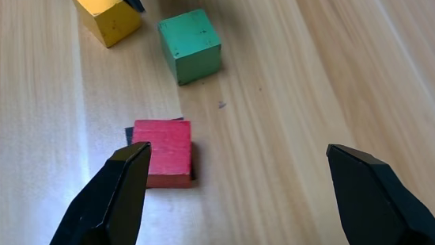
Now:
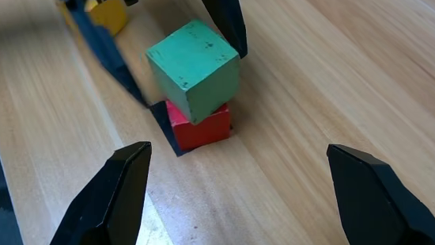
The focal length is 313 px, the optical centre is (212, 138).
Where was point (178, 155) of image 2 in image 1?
hidden
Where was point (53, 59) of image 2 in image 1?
[51, 45]
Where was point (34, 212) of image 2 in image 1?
out of view
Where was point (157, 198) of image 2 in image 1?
hidden
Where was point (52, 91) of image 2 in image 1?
[40, 79]
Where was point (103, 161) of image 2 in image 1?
[63, 169]
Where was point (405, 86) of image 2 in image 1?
hidden
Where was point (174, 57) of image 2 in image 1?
moved
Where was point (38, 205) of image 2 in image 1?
out of view
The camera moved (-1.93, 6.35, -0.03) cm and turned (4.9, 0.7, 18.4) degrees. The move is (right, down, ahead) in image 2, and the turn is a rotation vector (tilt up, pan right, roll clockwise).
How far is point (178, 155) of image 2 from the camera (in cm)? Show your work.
Match in image 1: hidden, so can't triangulate
Estimated depth ≈ 24.1 cm
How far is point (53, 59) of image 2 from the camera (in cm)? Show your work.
Match in image 1: (51, 45)
Lens distortion: small
Without the rotation = (51, 45) rotated by (-4.9, -0.7, -18.4) degrees = (32, 128)
Disparity in y = 128 − 59 = 69 px
Pixels from centre = 128 − 138 = -10 px
Depth = (focal length × move down − pixels from centre × move ahead) / disparity = (313 × 6.35 − (-10) × (-0.03)) / 69 = (1987.55 − 0.3) / 69 = 1987.25 / 69 = 28.8 cm
